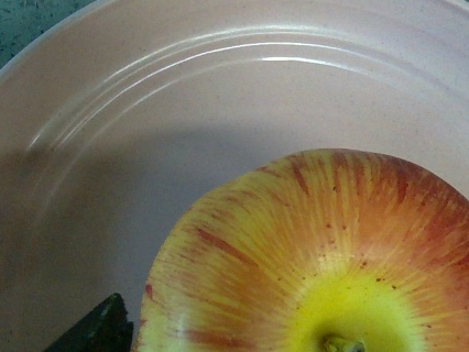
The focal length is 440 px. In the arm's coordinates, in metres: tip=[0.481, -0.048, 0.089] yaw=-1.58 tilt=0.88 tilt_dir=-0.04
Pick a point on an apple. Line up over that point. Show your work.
Apple: at (341, 314)
Spot straight below the gripper: (290, 299)
Gap right in the picture ≈ 0.004 m
Gap up in the picture ≈ -0.007 m
Picture right, in the arm's axes = (cos(yaw), sin(yaw)) = (cos(-1.58), sin(-1.58)) = (-0.009, -1.000)
Picture up, in the arm's axes = (-sin(yaw), cos(yaw)) = (1.000, -0.009)
Move = gap right × picture right + gap up × picture up = 0.004 × (-0.009, -1.000) + (-0.007) × (1.000, -0.009) = (-0.007, -0.004) m
New position = tip + move = (0.481, -0.048) + (-0.007, -0.004) = (0.474, -0.052) m
Distance to move = √((-0.007)² + (-0.004)²) = 0.008 m
Lined up already (within 0.02 m)? 0.008 < 0.02, so yes
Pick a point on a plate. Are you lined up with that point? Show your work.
Plate: at (211, 69)
Spot straight below the gripper: (290, 299)
Gap right in the picture ≈ -0.022 m
Gap up in the picture ≈ 0.076 m
Picture right, in the arm's axes = (cos(yaw), sin(yaw)) = (cos(-1.58), sin(-1.58)) = (-0.009, -1.000)
Picture up, in the arm's axes = (-sin(yaw), cos(yaw)) = (1.000, -0.009)
Move = gap right × picture right + gap up × picture up = -0.022 × (-0.009, -1.000) + 0.076 × (1.000, -0.009) = (0.076, 0.021) m
New position = tip + move = (0.481, -0.048) + (0.076, 0.021) = (0.557, -0.027) m
Distance to move = √(0.076² + 0.021²) = 0.079 m
Lined up (within 0.02 m)? 0.079 ≥ 0.02, so no
